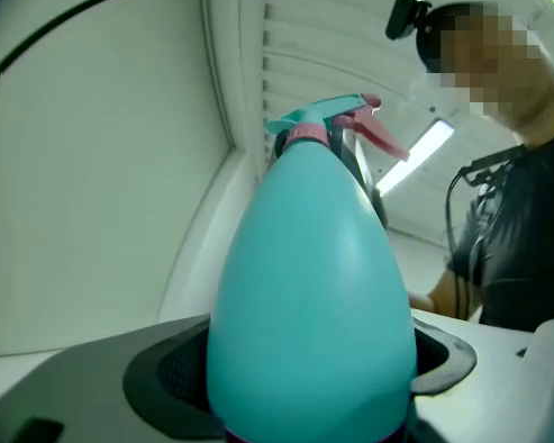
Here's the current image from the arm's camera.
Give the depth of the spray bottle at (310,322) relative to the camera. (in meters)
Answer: It's 0.058 meters away.
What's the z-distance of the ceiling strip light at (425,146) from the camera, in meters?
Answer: Somewhere near 1.067 meters.
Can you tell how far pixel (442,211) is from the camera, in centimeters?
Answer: The camera is 202.5 centimeters from pixel (442,211).
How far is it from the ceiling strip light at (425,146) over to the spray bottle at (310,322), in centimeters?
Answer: 174.6 centimeters
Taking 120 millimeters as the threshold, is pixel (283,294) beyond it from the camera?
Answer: no
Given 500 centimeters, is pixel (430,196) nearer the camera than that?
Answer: yes
